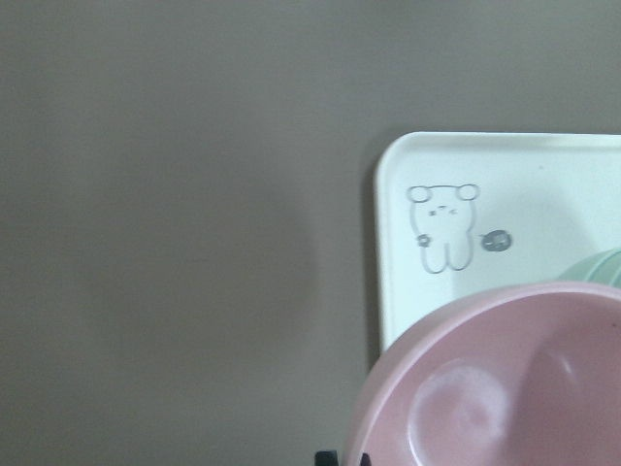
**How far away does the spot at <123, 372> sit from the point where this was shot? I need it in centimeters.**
25.5 cm

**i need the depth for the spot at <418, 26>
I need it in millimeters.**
333 mm

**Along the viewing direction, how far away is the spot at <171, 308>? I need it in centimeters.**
26.5 cm

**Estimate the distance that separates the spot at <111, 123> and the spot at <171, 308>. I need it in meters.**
0.113 m

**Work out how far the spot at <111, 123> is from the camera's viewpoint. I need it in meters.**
0.262 m

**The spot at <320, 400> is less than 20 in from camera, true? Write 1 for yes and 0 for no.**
1

